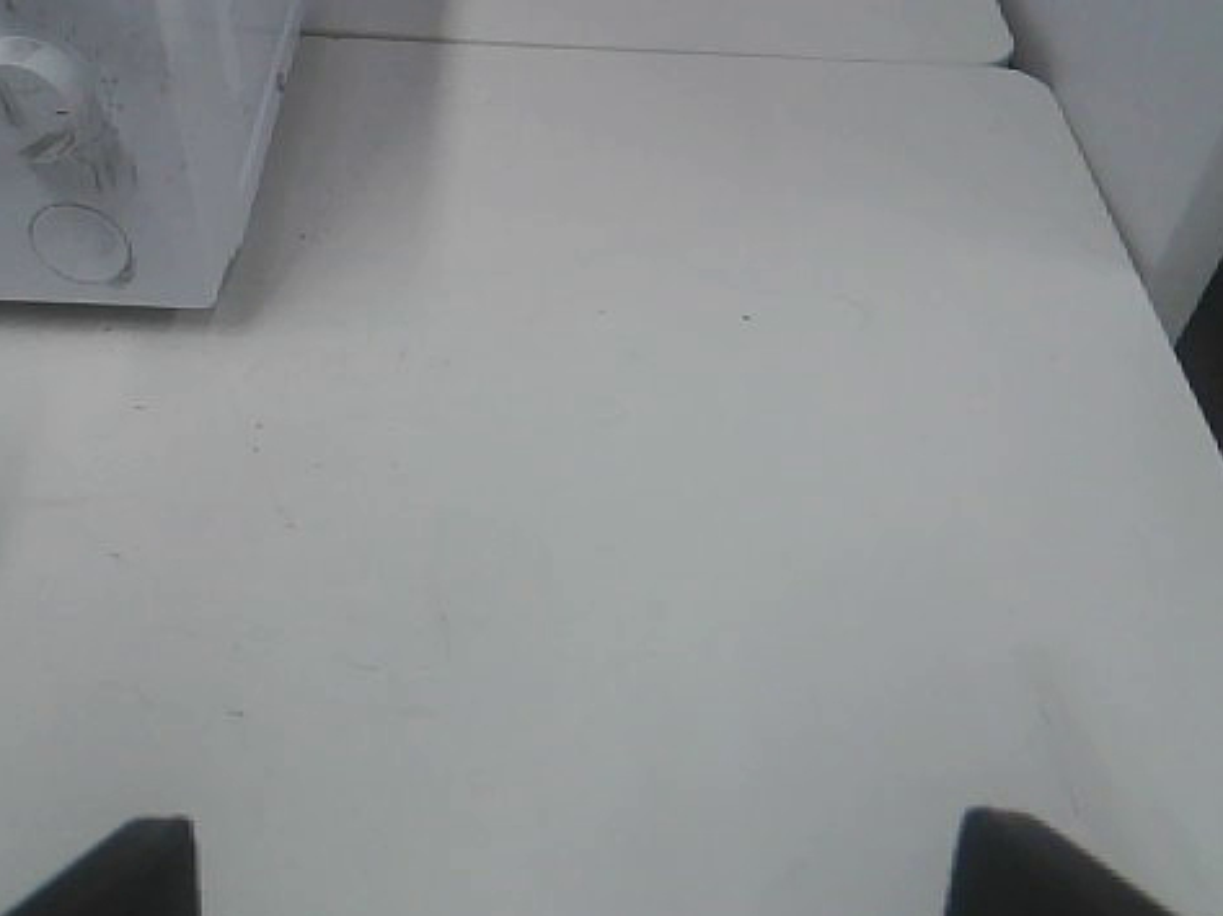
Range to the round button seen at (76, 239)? The camera is 19.1 in from the round button seen at (76, 239).
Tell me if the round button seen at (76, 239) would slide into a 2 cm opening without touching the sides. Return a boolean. false
